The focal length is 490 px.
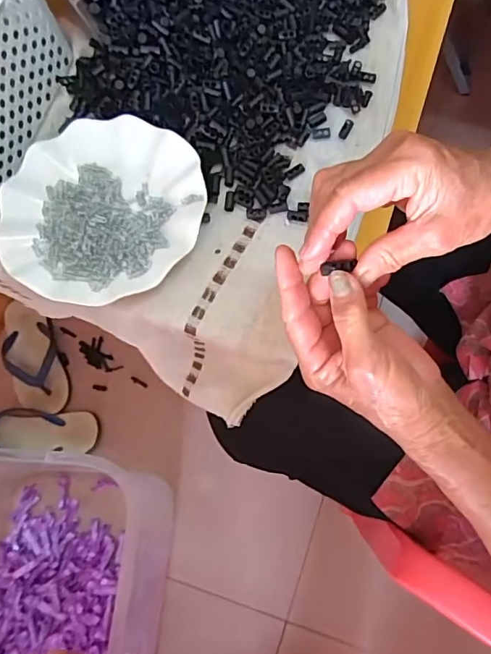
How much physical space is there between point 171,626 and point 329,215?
2.591 ft

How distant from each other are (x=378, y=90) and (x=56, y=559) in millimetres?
859

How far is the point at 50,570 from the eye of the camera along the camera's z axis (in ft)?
2.887

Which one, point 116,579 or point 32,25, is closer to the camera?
point 32,25

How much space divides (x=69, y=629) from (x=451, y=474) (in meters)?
0.742

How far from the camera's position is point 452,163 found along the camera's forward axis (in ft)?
0.830

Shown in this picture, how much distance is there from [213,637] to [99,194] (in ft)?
2.318

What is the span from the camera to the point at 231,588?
33.75 inches

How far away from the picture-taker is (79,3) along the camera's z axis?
46.8 centimetres

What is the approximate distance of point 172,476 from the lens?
94.5 cm

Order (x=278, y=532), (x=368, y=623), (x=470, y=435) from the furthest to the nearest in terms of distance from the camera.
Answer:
(x=278, y=532), (x=368, y=623), (x=470, y=435)

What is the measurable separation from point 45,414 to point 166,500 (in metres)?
0.268

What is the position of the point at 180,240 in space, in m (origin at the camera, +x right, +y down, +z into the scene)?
(-0.051, -0.080, 0.453)

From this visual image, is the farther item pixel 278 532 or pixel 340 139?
pixel 278 532

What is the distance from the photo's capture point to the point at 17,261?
1.552ft

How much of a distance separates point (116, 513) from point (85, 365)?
270mm

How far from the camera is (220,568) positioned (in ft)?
2.875

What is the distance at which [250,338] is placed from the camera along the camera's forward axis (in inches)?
17.10

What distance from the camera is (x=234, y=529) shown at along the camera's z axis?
0.915 metres

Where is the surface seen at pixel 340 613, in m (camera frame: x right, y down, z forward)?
(0.171, 0.476, 0.830)

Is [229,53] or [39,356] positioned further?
[39,356]

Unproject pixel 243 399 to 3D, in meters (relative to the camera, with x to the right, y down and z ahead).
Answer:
(0.006, 0.070, 0.500)

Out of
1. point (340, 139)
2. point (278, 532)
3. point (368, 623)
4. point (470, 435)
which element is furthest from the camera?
point (278, 532)
